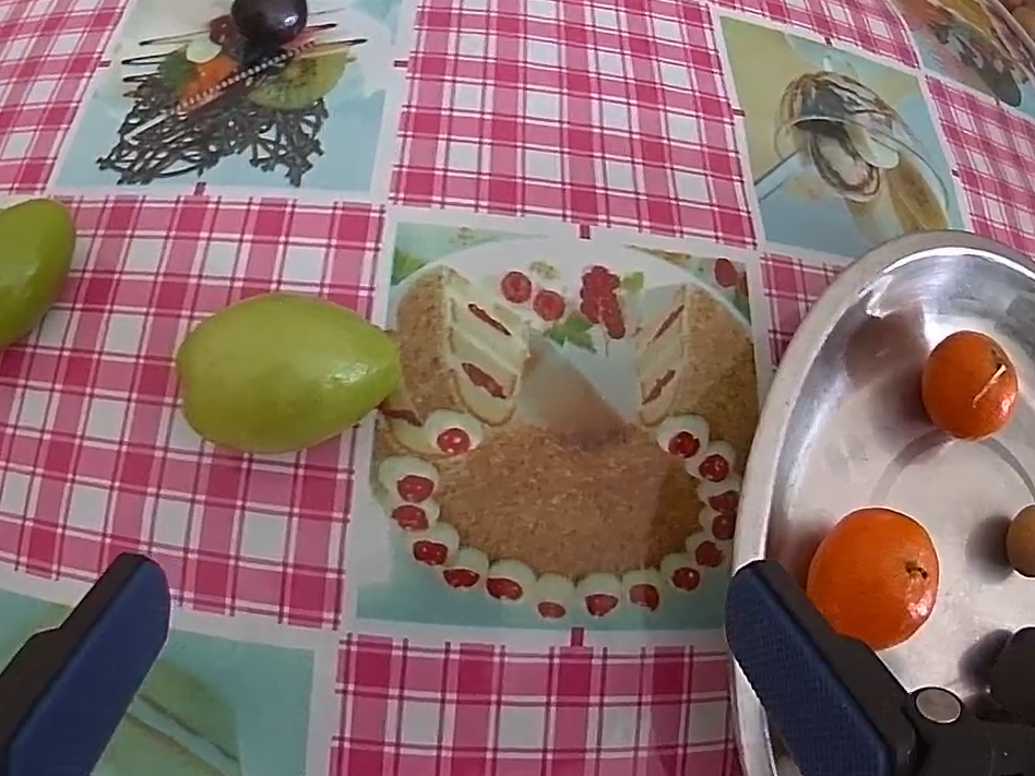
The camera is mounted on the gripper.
> Pulling the green pear-shaped fruit near (285, 372) toward the side edge of the photo it's closest to: left or right?
Left
> To move the green pear-shaped fruit near (285, 372) away from the middle of the image, do I slide it right or left?
Left
